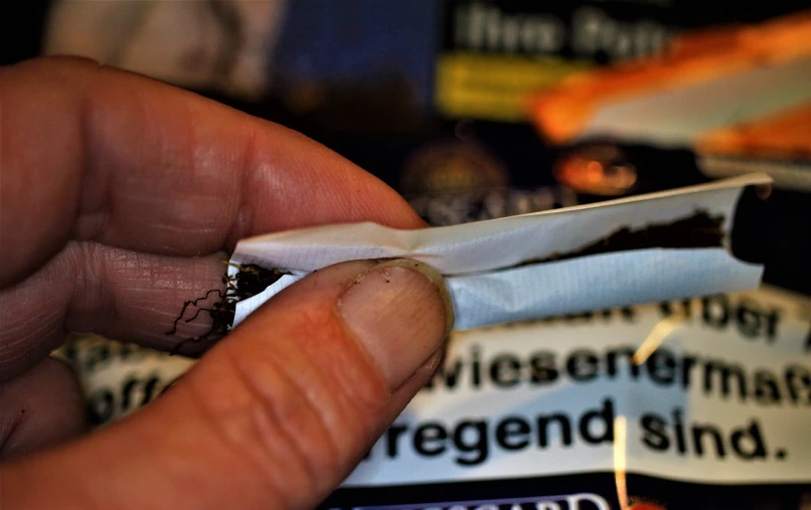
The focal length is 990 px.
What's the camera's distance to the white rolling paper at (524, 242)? 12.6 cm
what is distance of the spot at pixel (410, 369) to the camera 12.5 cm
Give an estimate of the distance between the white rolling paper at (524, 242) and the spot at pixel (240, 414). 4.1 cm
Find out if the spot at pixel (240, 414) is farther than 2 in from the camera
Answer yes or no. yes
